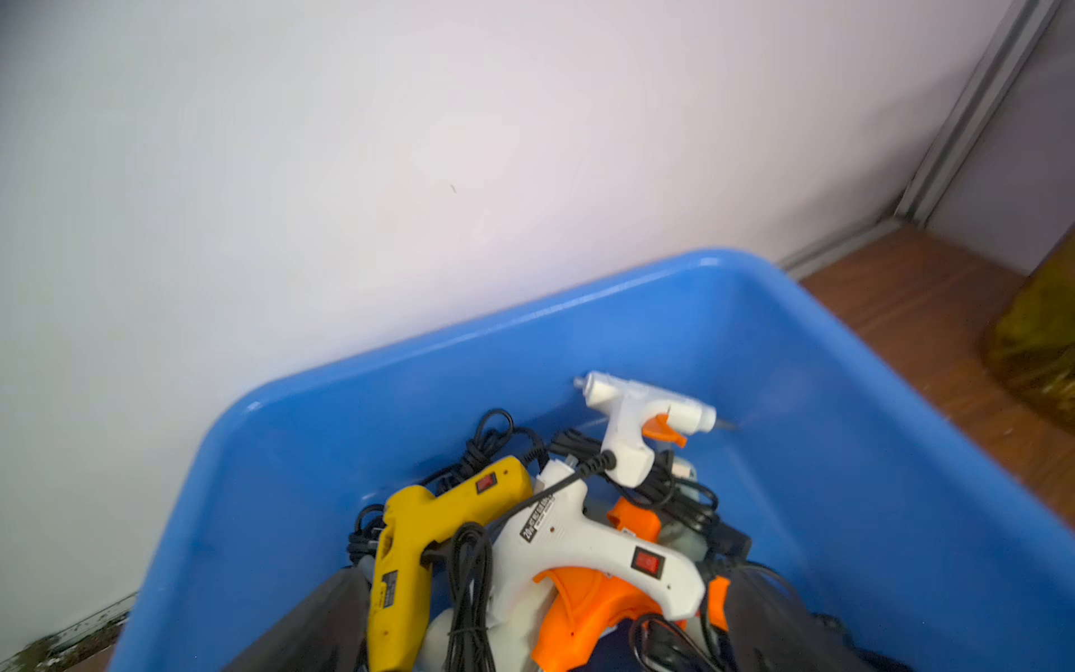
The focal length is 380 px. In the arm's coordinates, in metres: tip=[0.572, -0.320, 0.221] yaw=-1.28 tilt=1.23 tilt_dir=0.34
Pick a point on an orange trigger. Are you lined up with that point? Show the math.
Orange trigger: at (655, 430)
Where the gripper would land, going straight down: (576, 656)
Offset right in the picture ≈ 0.058 m
Offset up in the picture ≈ 0.103 m
Picture right, in the arm's axes = (cos(yaw), sin(yaw)) = (cos(-1.28), sin(-1.28)) = (0.287, -0.958)
Picture up, in the arm's axes = (-sin(yaw), cos(yaw)) = (0.958, 0.287)
Move = offset right × picture right + offset up × picture up = 0.058 × (0.287, -0.958) + 0.103 × (0.958, 0.287) = (0.115, -0.026) m
Goal = tip + move = (0.572, -0.320) + (0.115, -0.026) = (0.687, -0.346) m
Distance to move = √(0.115² + (-0.026)²) = 0.118 m
Lined up (within 0.02 m)? 0.118 ≥ 0.02, so no
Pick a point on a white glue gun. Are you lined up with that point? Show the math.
White glue gun: at (550, 537)
Where the gripper would land, going straight down: (576, 656)
Offset right in the picture ≈ -0.009 m
Offset up in the picture ≈ 0.047 m
Picture right, in the arm's axes = (cos(yaw), sin(yaw)) = (cos(-1.28), sin(-1.28)) = (0.287, -0.958)
Picture up, in the arm's axes = (-sin(yaw), cos(yaw)) = (0.958, 0.287)
Move = offset right × picture right + offset up × picture up = -0.009 × (0.287, -0.958) + 0.047 × (0.958, 0.287) = (0.042, 0.022) m
Goal = tip + move = (0.572, -0.320) + (0.042, 0.022) = (0.614, -0.298) m
Distance to move = √(0.042² + 0.022²) = 0.047 m
Lined up (within 0.02 m)? 0.047 ≥ 0.02, so no
